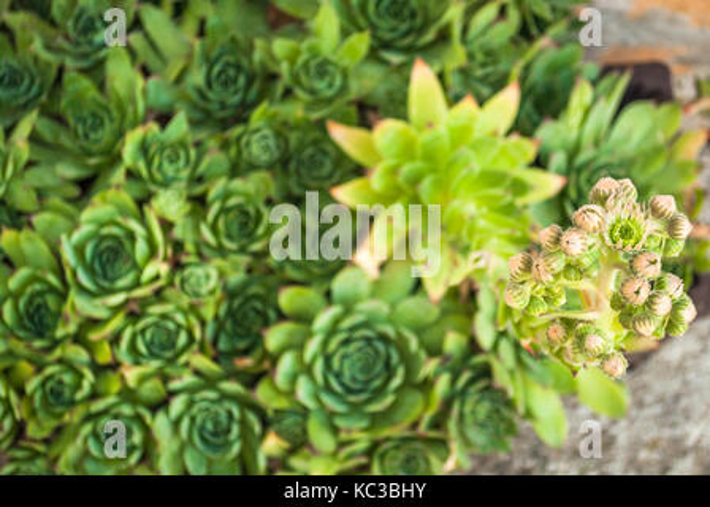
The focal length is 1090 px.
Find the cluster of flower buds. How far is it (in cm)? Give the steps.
Position in the image: (604, 278)
Opposite edges: (541, 344), (674, 200)
Size in pixels = sqrt((674 - 541)**2 + (344 - 200)**2) = 196 px
Physical size ~ 6.3 cm
Depth = focal length * physical size / size in pixels = 1090 * 6.3 / 196 = 35.0 cm
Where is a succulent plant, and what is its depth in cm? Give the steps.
Position in the image: (450, 175)
Opposite edges: (330, 124), (523, 235)
Size in pixels = sqrt((523 - 330)**2 + (235 - 124)**2) = 223 px
Physical size ~ 8.9 cm
Depth = focal length * physical size / size in pixels = 1090 * 8.9 / 223 = 43.5 cm
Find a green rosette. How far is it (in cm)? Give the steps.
Position in the image: (351, 355)
Opposite edges: (308, 436), (411, 278)
Size in pixels = sqrt((411 - 308)**2 + (436 - 278)**2) = 189 px
Physical size ~ 7.5 cm
Depth = focal length * physical size / size in pixels = 1090 * 7.5 / 189 = 43.3 cm
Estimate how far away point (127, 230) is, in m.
0.433
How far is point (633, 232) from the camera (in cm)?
34.1
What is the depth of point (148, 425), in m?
0.435
